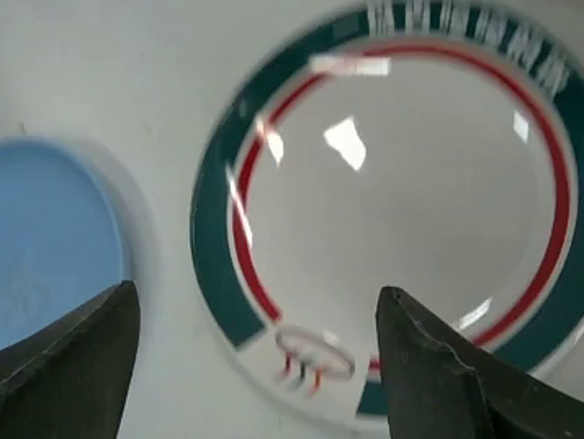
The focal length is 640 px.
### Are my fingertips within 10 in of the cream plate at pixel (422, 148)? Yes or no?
yes

